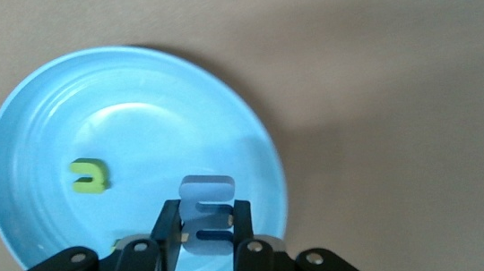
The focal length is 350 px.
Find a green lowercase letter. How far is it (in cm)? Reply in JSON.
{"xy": [99, 174], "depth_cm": 23.6}
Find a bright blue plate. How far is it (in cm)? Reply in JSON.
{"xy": [29, 116], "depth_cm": 23.1}
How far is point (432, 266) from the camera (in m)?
0.239
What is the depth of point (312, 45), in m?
0.213
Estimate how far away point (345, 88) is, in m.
0.217
